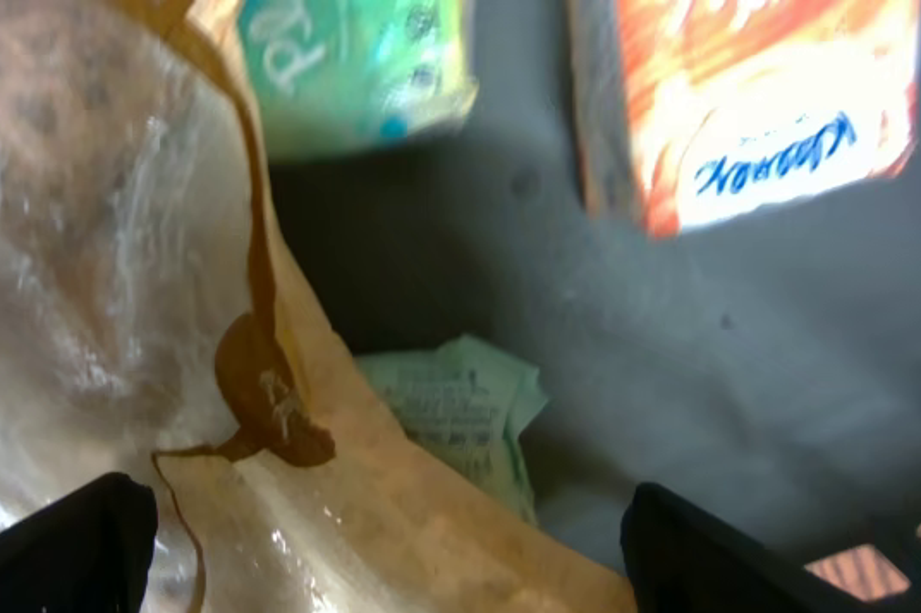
- Should you shift left or right to be lined up with the orange snack bag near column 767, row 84?
- Right.
- Would moving the gripper 5.1 cm in its pointing direction leave it still before the orange snack bag? (Y/N)
- N.
- vertical offset, wrist-cam image, gripper line to the orange snack bag
Answer in cm.
- Up by 6.5 cm.
